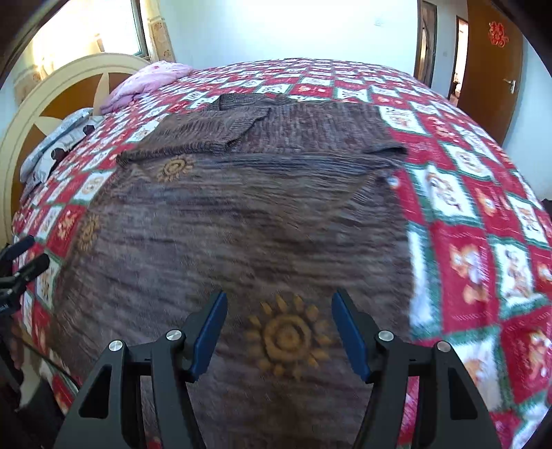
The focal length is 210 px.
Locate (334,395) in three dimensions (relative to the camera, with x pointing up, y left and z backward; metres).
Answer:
(-0.099, -0.035, -0.102)

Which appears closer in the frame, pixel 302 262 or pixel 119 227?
pixel 302 262

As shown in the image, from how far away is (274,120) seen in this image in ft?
0.86

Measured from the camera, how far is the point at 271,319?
0.436 feet

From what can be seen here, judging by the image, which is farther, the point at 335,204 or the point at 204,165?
the point at 204,165

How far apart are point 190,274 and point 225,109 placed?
0.34 meters

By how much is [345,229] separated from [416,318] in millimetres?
87

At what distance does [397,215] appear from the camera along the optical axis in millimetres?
159

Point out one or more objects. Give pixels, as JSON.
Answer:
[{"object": "headboard", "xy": [62, 90]}]

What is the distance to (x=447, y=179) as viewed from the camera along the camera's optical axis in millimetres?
183

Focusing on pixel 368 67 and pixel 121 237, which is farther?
pixel 368 67

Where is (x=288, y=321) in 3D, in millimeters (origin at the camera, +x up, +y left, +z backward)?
(-55, -7, -131)

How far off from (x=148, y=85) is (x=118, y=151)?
95.1cm

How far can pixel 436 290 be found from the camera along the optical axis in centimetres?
12.3

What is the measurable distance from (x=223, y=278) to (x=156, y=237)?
0.270 ft

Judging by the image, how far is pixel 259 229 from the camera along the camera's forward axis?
6.54 inches

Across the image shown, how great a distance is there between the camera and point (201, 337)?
0.233ft

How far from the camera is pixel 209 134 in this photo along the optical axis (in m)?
0.27
